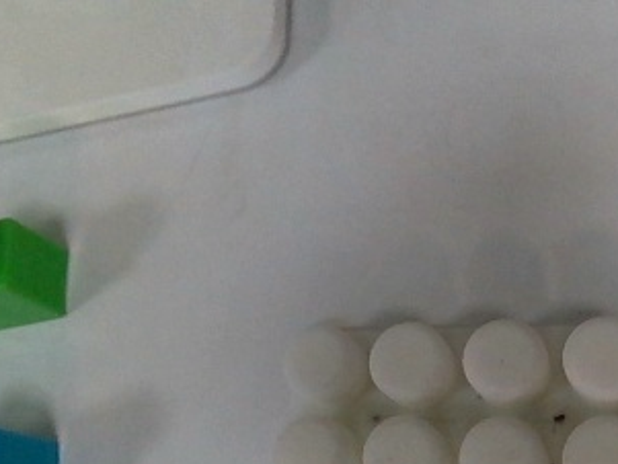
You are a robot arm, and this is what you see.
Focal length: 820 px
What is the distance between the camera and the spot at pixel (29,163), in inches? About 15.8 in
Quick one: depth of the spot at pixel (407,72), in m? About 0.340 m
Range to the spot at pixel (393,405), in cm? About 26.8 cm
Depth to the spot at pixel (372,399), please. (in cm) About 27.1 cm
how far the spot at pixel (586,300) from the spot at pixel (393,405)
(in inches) About 3.0 in
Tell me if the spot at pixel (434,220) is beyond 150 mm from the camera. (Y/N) Y
